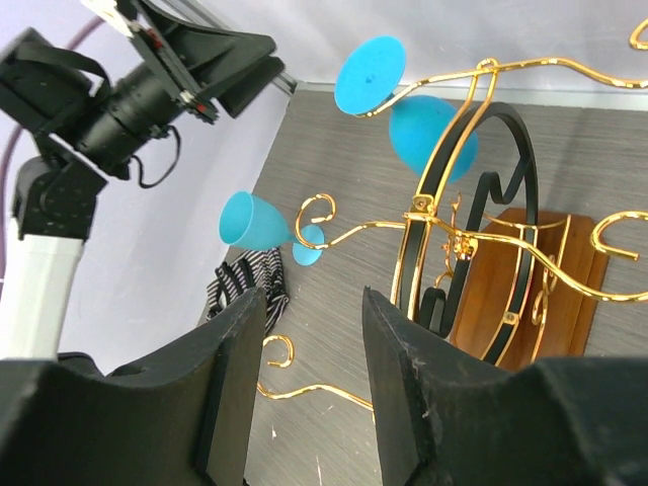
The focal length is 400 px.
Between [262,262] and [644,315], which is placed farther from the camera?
[262,262]

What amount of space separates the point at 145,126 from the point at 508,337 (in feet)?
1.41

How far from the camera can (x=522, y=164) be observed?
0.38 meters

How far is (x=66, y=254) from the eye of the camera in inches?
14.96

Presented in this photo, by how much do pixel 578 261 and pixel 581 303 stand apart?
4.5 centimetres

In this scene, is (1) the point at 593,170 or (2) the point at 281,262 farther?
(2) the point at 281,262

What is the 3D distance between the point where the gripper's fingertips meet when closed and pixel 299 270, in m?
0.57

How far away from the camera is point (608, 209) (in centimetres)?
43.2

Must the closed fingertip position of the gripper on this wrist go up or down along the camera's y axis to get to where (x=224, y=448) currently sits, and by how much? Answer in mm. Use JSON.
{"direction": "down", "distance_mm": 26}

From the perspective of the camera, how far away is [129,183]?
29.56 inches

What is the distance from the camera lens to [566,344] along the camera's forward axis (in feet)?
1.36

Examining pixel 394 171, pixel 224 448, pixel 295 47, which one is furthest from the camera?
pixel 295 47

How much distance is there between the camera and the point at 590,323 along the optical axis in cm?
41.4

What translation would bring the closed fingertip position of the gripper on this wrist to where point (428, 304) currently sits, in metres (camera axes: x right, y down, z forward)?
(0.081, 0.023, 0.135)

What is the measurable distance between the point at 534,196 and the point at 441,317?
0.22m

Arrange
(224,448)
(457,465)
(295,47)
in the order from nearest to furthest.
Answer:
(457,465) → (224,448) → (295,47)

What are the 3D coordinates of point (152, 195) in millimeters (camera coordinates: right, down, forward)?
(-331, -103, 788)

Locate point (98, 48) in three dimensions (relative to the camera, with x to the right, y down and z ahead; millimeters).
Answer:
(-364, -330, 650)

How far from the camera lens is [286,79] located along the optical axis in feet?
2.85

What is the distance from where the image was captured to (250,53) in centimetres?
34.6

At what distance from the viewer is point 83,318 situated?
0.78 m

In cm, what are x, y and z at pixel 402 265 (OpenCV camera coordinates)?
(5.3, 1.2, 25.4)

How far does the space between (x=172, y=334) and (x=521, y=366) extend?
0.75 metres

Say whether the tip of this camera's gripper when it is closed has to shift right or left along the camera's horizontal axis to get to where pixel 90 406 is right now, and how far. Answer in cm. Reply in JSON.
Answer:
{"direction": "left", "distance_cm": 2.2}

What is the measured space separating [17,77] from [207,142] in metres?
0.51

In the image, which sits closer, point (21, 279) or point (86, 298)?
point (21, 279)

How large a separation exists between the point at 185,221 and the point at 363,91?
1.974ft
